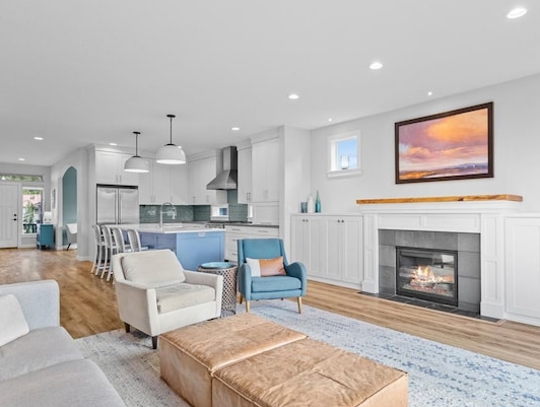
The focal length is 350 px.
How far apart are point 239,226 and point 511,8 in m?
5.69

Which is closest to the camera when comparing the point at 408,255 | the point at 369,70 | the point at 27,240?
the point at 369,70

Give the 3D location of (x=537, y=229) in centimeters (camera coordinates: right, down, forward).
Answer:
(277, 27, 348)

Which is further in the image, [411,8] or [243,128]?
[243,128]

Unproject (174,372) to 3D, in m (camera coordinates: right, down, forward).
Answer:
(-0.61, 1.08, 2.26)

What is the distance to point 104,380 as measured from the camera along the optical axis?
5.42ft

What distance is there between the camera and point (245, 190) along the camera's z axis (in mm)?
7426

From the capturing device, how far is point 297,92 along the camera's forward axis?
4597 mm

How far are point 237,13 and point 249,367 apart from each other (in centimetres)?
252

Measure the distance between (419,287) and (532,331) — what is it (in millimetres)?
1406

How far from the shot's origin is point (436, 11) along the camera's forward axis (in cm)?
266

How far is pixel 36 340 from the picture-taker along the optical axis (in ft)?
6.82

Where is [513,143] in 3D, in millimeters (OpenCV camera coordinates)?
(2849, -700, 3971)

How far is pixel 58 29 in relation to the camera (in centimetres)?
305

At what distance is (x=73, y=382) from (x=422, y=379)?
2.12 metres

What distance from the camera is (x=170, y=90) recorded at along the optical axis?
15.0ft

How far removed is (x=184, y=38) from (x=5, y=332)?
255cm

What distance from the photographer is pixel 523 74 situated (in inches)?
149

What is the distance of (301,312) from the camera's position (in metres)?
4.03

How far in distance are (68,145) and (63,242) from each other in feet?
14.7

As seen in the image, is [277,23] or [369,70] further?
[369,70]

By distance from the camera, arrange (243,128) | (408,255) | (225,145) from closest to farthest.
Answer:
1. (408,255)
2. (243,128)
3. (225,145)
